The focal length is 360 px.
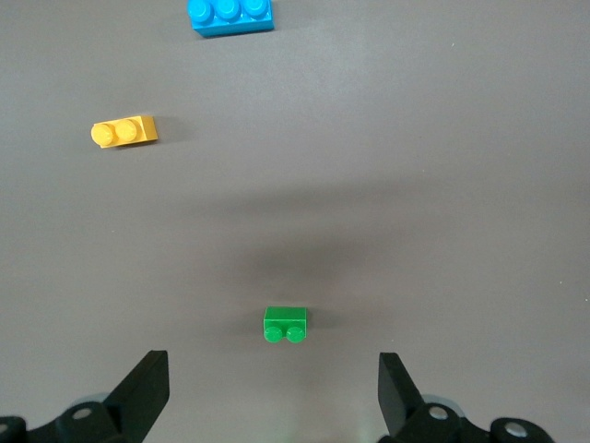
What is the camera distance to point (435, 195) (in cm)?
49.7

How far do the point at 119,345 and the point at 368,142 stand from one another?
505 mm

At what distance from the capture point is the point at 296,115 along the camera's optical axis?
468 millimetres

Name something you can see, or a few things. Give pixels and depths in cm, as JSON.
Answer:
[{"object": "green two-stud brick", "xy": [287, 324], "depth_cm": 51.5}]

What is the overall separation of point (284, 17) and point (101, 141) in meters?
0.275

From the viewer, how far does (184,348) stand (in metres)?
0.581

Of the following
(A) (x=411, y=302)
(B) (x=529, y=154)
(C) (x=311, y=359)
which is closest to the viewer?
(B) (x=529, y=154)

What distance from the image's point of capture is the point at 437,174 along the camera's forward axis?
1.602 feet

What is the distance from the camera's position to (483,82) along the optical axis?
1.479ft

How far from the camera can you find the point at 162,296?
55.2 cm

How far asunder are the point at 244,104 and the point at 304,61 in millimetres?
94

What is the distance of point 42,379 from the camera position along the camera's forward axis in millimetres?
605

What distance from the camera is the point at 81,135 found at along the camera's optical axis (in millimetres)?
481

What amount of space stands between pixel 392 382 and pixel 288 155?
390 mm

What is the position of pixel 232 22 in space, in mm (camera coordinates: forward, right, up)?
(411, -75, 235)

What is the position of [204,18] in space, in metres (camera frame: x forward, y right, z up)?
(0.403, -0.107, 0.235)

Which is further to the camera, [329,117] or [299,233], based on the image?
[299,233]

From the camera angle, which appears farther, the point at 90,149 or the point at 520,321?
the point at 520,321
